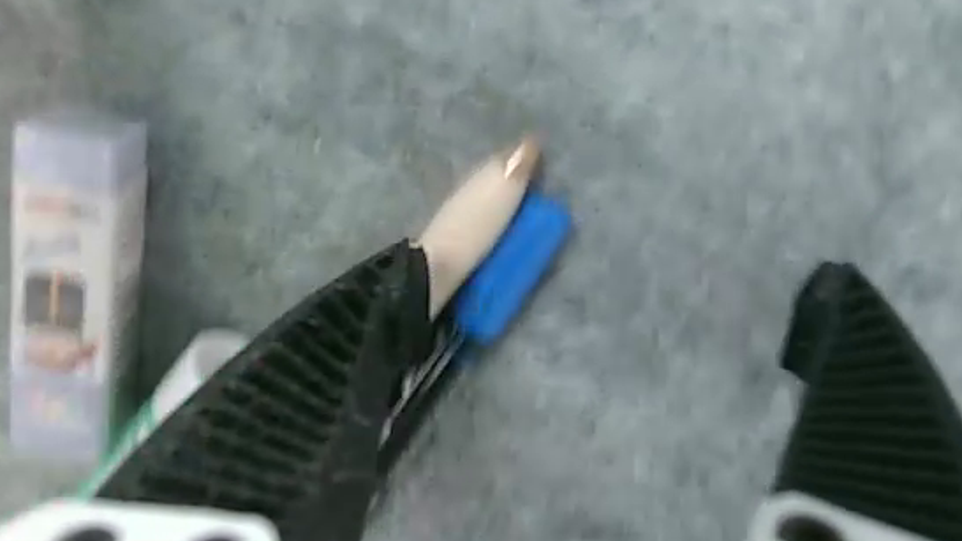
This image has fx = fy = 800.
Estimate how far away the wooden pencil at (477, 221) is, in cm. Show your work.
Actual size ≈ 1.1 cm
Edges: (446, 198), (498, 237)
Size in the image = sqrt((498 - 446)^2 + (237 - 198)^2) = 65 px
Distance = focal length * actual size / size in the image = 800 * 1.1 / 65 = 13.5 cm
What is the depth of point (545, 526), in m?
0.157
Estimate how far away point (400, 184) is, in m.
0.136
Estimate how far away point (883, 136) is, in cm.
12.9
